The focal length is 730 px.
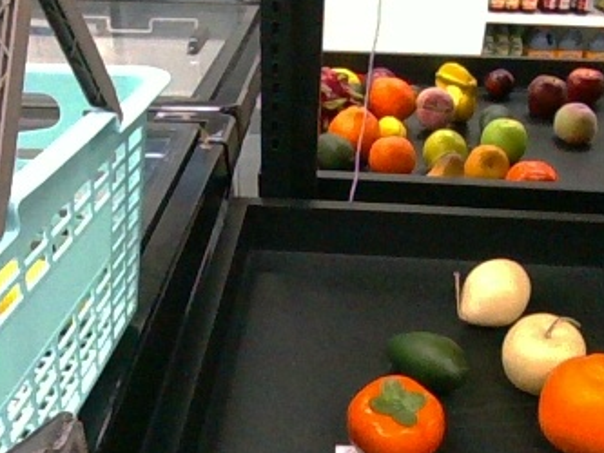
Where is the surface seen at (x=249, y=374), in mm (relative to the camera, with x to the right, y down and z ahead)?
(-56, 159, 765)

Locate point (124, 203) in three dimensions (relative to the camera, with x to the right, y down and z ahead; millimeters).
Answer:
(-118, -14, 486)

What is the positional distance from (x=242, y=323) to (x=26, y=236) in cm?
52.5

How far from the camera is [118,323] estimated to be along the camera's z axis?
0.52 m

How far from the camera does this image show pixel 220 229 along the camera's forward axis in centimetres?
90.9

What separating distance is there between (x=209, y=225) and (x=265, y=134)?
18.1 cm

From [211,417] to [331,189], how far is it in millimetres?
460

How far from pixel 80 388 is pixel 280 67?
0.56 meters

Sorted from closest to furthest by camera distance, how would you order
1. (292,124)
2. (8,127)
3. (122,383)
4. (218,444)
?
(8,127) < (122,383) < (218,444) < (292,124)

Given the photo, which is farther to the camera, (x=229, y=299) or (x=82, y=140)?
(x=229, y=299)

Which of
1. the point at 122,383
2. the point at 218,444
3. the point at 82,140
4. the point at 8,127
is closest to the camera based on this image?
the point at 8,127

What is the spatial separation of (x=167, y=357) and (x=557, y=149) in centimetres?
102.6

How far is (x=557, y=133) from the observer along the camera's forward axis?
144.6cm

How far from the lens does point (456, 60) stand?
5.701 feet

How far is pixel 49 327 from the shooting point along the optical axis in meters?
0.40

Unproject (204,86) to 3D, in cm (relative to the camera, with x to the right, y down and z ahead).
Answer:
(-15.5, -22.0, 116.6)

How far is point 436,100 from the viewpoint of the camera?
1443 millimetres

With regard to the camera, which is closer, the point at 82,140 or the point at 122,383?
the point at 82,140

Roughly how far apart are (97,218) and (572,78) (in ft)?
4.67

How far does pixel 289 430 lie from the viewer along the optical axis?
2.262ft

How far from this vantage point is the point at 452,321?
33.92 inches

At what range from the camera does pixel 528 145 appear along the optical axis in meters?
1.44

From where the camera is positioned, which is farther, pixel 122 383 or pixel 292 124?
pixel 292 124
